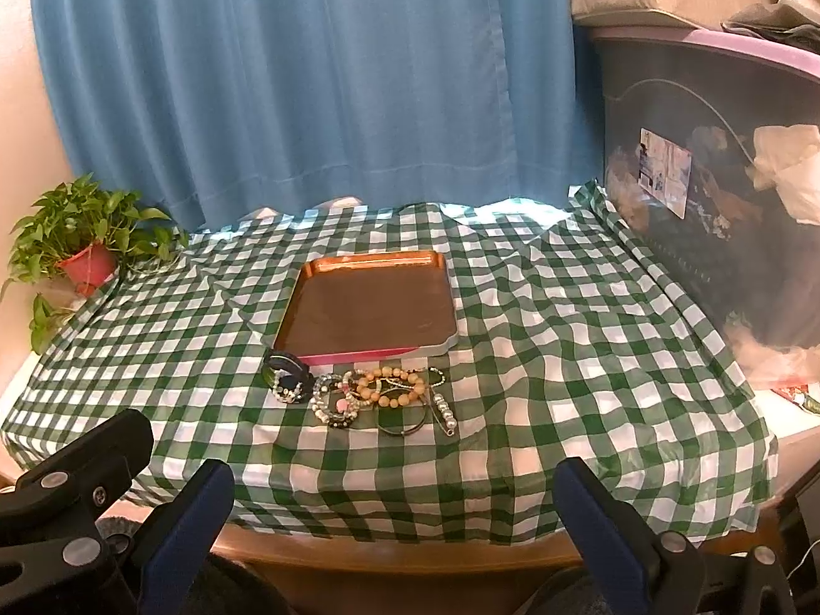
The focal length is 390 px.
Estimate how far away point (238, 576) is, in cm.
49.5
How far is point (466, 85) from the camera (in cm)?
59.1
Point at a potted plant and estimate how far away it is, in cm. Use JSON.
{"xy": [85, 230], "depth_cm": 64.0}
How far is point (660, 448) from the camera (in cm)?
34.0
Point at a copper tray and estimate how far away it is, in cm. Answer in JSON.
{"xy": [387, 304], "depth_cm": 58.7}
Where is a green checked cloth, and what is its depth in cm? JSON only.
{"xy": [582, 351], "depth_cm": 46.4}
